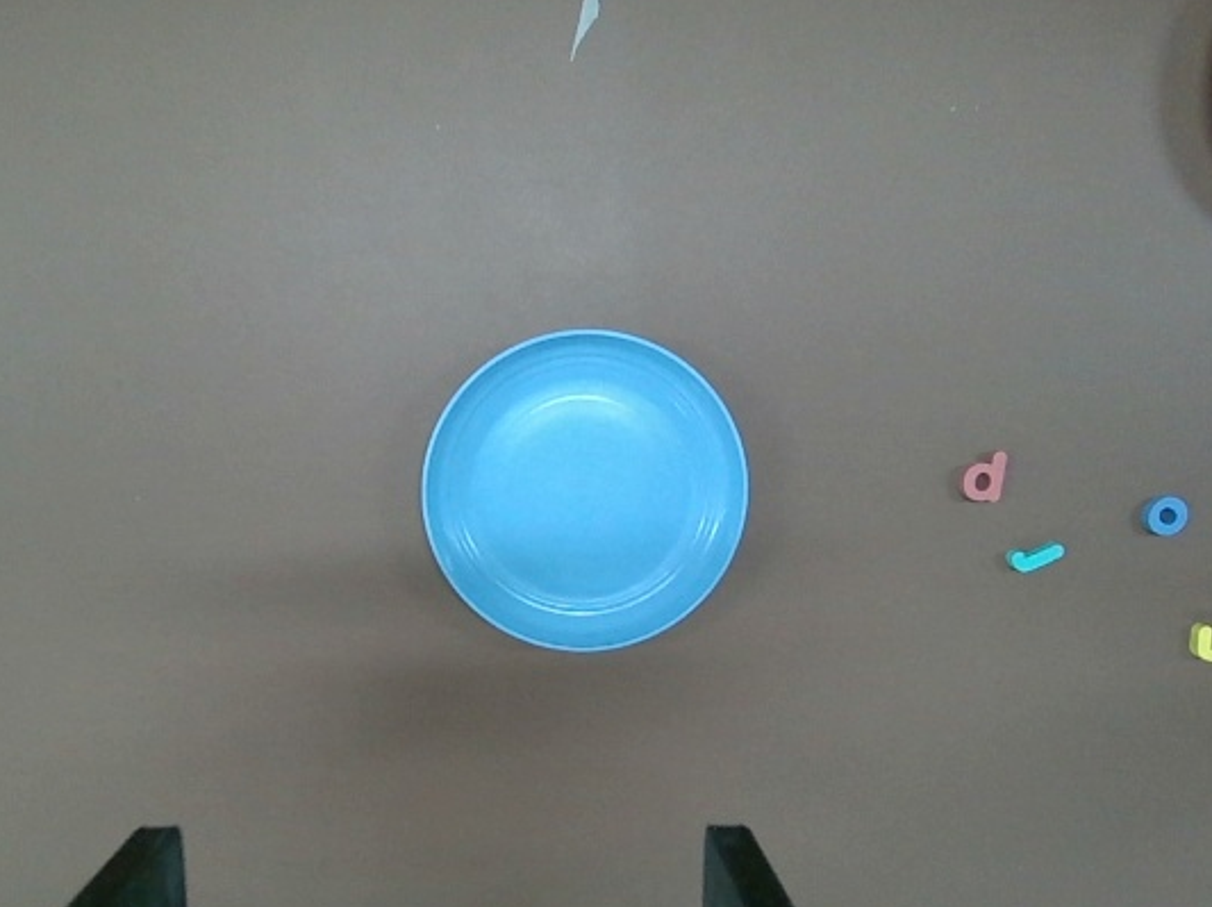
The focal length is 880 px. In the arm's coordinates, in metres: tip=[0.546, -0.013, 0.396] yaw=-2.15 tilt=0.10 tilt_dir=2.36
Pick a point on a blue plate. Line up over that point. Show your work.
Blue plate: pixel (583, 462)
Spot straight below the gripper: (499, 493)
Gap right in the image: about 0.052 m
Gap up in the image: about 0.019 m
Image right, in the arm's axes = (cos(yaw), sin(yaw)) = (cos(-2.15), sin(-2.15)) = (-0.547, -0.837)
Image up, in the arm's axes = (-sin(yaw), cos(yaw)) = (0.837, -0.547)
Move = gap right * image right + gap up * image up = 0.052 * (-0.547, -0.837) + 0.019 * (0.837, -0.547) = (-0.013, -0.054) m
New position = tip + move = (0.546, -0.013) + (-0.013, -0.054) = (0.533, -0.067) m
Distance to move = sqrt((-0.013)^2 + (-0.054)^2) = 0.056 m
Already lined up (within 0.02 m)? 0.056 >= 0.02, so no
